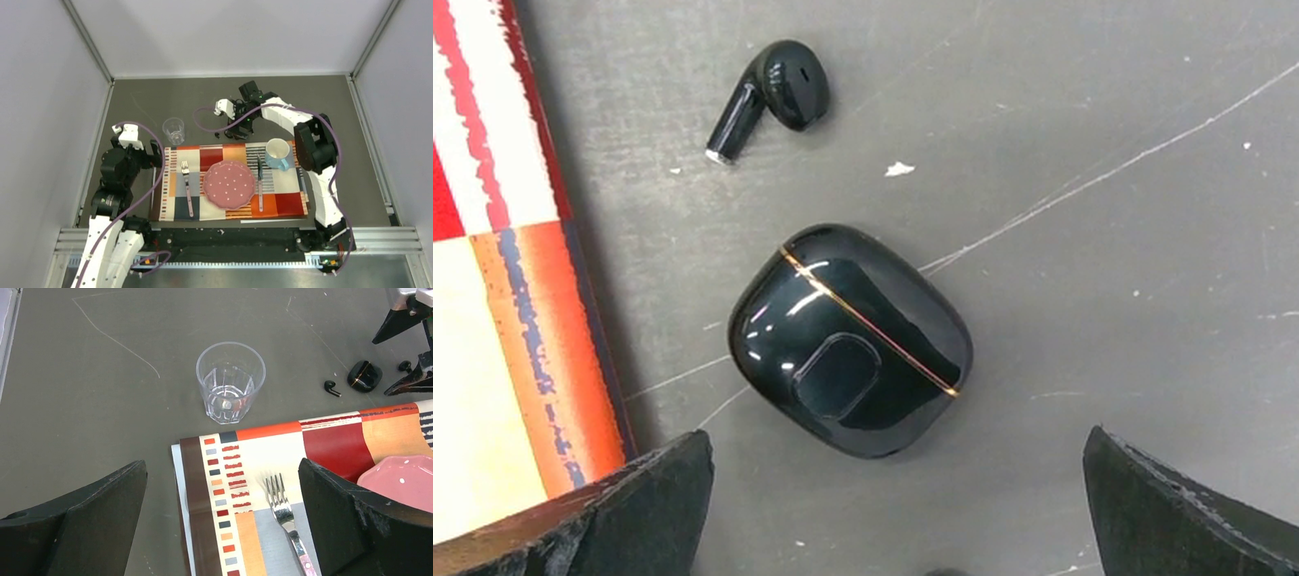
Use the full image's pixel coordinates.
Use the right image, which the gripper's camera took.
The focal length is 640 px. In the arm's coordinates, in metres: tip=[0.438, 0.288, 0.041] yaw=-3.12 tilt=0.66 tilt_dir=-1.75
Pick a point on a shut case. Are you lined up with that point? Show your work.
Shut case: pixel (852, 363)
Spot straight below the gripper: (896, 450)
Error right in the image ≈ -0.011 m
Error up in the image ≈ 0.021 m
Image right, in the arm's axes = (cos(yaw), sin(yaw)) = (cos(-3.12), sin(-3.12)) = (-1.000, -0.022)
Image up, in the arm's axes = (-sin(yaw), cos(yaw)) = (0.022, -1.000)
Move = error right * image right + error up * image up = -0.011 * (-1.000, -0.022) + 0.021 * (0.022, -1.000) = (0.011, -0.021) m
Target = tip + move = (0.438, 0.288) + (0.011, -0.021) = (0.449, 0.267) m
Distance to move = sqrt(0.011^2 + (-0.021)^2) = 0.024 m
Lined up (within 0.02 m)? 0.024 >= 0.02, so no
